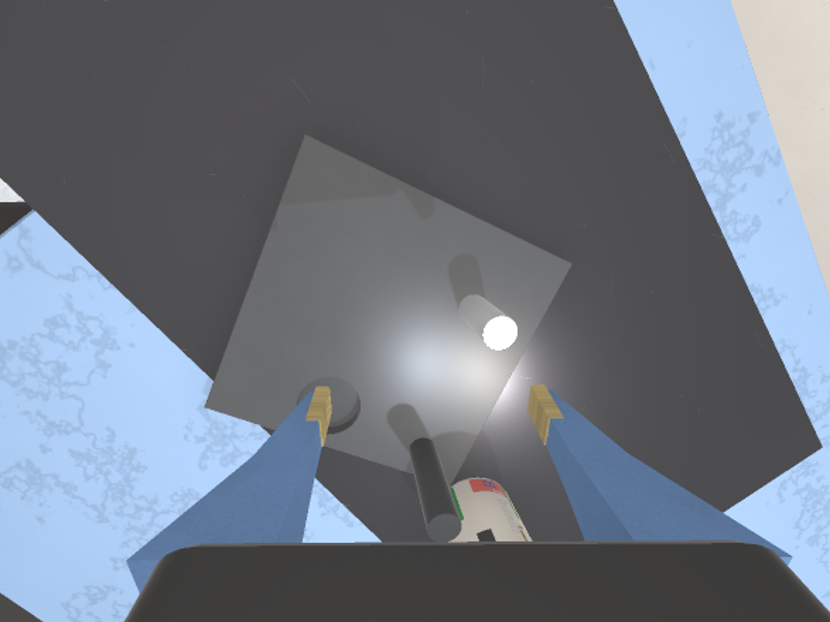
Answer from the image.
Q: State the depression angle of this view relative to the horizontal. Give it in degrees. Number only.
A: 72
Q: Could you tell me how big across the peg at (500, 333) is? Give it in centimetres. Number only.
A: 1.7
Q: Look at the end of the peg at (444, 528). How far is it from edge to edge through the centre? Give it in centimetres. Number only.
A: 1.8
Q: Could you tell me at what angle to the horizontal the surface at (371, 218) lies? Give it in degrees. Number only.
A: 0
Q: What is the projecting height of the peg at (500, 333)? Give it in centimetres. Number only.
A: 4.6
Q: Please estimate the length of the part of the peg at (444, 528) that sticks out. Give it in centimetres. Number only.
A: 6.6
